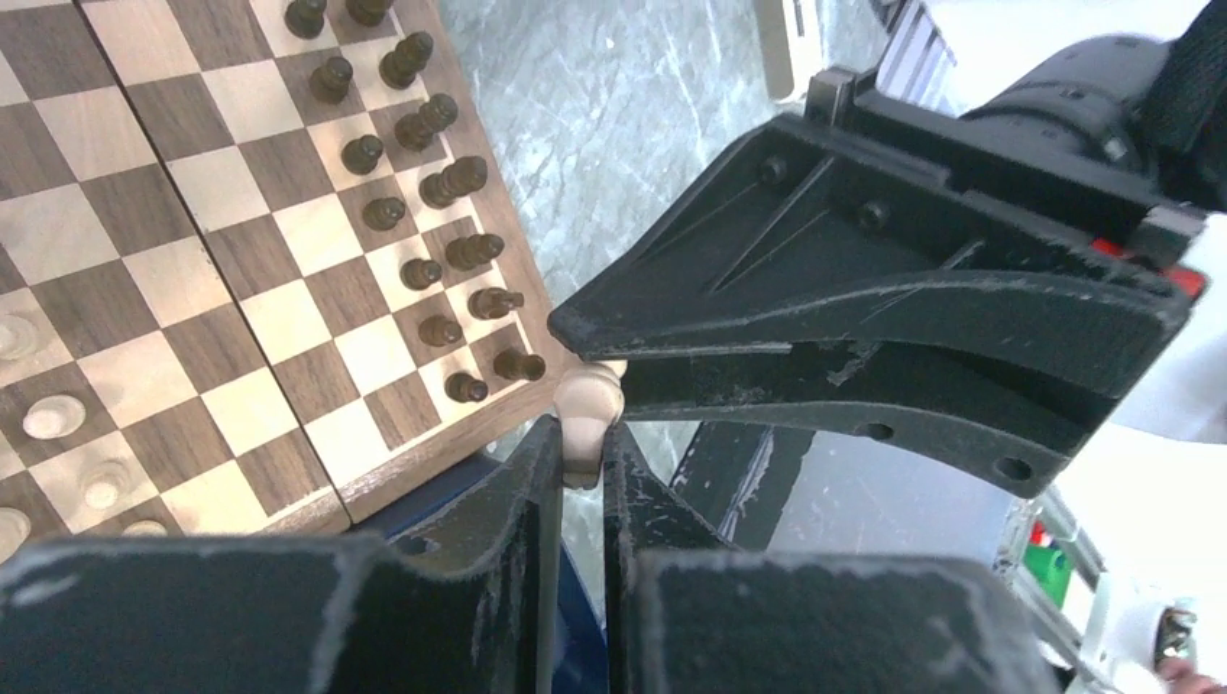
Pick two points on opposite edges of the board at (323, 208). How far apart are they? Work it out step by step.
Actual size ≈ 14.3 cm
Endpoints: (217, 264), (480, 127)
Size in pixels = √((480 - 217)² + (264 - 127)²) = 297 px
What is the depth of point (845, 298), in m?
0.132
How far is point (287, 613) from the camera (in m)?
0.032
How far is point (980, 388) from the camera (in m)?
0.155
